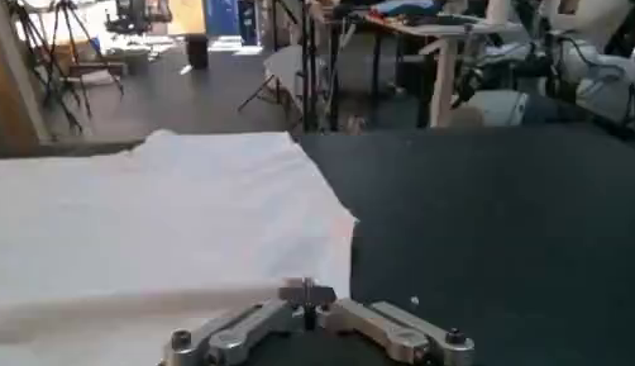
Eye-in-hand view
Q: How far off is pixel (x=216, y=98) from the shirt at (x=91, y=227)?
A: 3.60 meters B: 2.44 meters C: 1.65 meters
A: A
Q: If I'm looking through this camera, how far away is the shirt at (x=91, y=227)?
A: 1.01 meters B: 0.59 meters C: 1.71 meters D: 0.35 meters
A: D
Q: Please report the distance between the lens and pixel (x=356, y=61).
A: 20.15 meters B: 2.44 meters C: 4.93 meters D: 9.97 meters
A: C
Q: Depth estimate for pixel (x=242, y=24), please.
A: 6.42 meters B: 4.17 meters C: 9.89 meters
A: A
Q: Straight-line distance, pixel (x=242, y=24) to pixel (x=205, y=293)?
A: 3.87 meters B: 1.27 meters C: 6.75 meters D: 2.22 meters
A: C
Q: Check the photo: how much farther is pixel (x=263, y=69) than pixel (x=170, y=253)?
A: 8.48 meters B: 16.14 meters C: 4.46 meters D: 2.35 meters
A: C
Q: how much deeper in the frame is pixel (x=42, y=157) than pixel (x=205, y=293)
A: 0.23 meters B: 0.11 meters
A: A
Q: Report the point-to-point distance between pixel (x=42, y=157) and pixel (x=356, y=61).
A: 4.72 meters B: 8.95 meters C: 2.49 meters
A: A
